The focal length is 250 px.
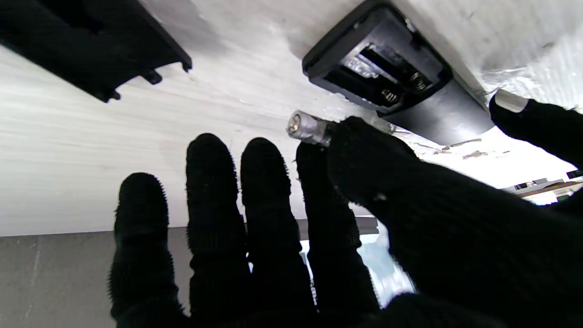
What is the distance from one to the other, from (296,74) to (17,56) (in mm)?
94

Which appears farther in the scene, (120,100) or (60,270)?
(60,270)

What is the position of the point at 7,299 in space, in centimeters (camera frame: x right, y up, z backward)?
(-34.2, -16.4, -29.4)

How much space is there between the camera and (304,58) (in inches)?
3.72

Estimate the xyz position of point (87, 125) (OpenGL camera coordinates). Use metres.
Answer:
(-0.094, 0.019, -0.116)

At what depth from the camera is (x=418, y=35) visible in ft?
0.282

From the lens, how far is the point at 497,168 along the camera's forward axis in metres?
0.377

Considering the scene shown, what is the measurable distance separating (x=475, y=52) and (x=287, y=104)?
8.8cm

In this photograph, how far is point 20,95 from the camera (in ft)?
0.300

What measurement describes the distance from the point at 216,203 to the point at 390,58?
84mm

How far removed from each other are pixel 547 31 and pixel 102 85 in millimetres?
180

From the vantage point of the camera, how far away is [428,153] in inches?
9.58

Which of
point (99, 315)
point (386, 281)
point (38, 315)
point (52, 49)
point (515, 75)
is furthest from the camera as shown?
point (386, 281)

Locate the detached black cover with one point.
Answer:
(91,45)

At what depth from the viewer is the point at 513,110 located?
0.400 feet

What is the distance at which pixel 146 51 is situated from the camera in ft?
0.259

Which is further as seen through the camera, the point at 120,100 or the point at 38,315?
the point at 38,315

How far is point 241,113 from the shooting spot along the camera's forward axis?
127mm

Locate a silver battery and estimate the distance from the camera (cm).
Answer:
(306,126), 9.0 cm
